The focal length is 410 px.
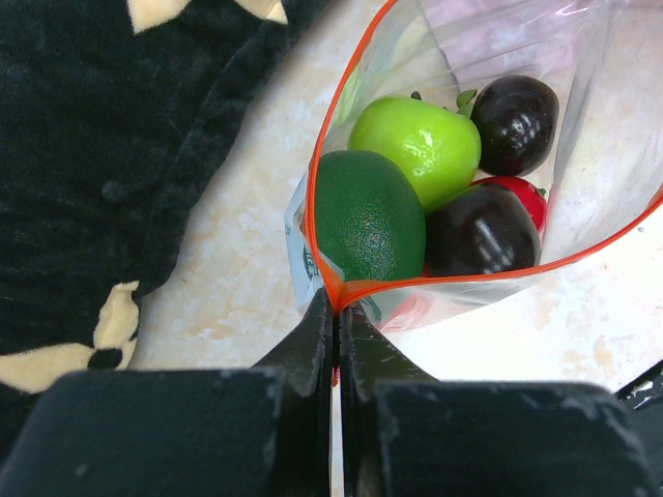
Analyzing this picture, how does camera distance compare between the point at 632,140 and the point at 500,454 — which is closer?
the point at 500,454

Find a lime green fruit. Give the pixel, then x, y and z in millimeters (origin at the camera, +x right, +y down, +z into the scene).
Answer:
[430,145], at (50, -55, 215)

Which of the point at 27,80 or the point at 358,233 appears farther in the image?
the point at 27,80

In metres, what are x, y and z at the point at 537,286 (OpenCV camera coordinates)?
(0.167, 0.031, 0.336)

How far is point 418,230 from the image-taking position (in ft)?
0.615

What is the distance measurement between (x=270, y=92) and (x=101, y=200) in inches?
7.61

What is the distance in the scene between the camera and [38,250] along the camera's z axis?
0.276 meters

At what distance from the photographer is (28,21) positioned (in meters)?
0.241

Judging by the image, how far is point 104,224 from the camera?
30.3cm

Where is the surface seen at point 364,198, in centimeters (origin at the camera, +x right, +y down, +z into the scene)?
(1.2, -2.2, 17.3)

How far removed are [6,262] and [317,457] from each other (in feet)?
0.993

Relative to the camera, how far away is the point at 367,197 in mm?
174

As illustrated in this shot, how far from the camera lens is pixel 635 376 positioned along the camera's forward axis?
315 mm

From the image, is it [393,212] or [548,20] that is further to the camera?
[548,20]

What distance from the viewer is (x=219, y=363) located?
0.398m

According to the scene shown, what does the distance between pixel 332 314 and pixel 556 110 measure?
213mm

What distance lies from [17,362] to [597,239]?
0.454 m

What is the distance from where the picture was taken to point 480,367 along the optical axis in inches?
13.48
